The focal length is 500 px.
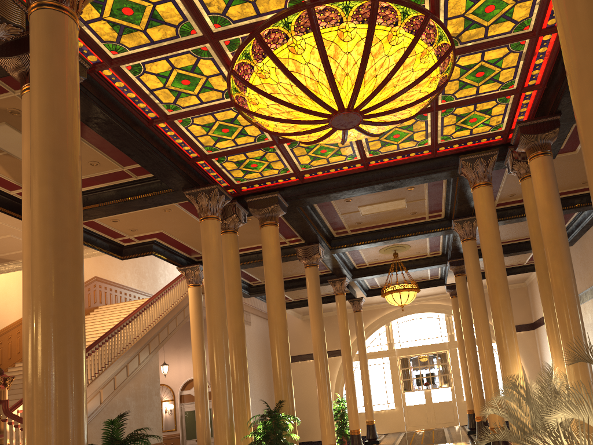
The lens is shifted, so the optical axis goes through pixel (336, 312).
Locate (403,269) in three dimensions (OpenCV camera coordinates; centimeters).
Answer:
(225, -142, 1685)

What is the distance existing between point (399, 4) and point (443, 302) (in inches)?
795

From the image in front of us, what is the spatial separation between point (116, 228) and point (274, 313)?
4498 millimetres

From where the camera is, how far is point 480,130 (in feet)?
28.0

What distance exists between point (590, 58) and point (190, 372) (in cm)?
1887

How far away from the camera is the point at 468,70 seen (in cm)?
687

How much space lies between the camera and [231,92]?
21.7 ft

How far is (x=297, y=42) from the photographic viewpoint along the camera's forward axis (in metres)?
5.56

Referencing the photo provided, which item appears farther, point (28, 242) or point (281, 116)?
point (281, 116)

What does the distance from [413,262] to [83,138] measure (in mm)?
11337

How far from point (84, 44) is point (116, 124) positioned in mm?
1168

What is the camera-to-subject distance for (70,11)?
4105mm

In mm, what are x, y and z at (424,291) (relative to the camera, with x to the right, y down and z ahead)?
(4075, -952, 23378)

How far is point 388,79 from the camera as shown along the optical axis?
6035 mm

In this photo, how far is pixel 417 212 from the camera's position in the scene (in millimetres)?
12260

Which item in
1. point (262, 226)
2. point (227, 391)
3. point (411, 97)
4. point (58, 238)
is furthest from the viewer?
point (262, 226)

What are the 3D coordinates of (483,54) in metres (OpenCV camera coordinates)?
(1.87, -3.36, 6.55)

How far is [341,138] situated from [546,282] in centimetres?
413

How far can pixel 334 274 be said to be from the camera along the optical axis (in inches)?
678

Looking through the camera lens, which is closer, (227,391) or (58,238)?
(58,238)

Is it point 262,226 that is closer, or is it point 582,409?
point 582,409

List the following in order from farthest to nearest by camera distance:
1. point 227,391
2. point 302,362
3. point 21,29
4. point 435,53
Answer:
1. point 302,362
2. point 227,391
3. point 435,53
4. point 21,29

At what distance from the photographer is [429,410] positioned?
2405 centimetres
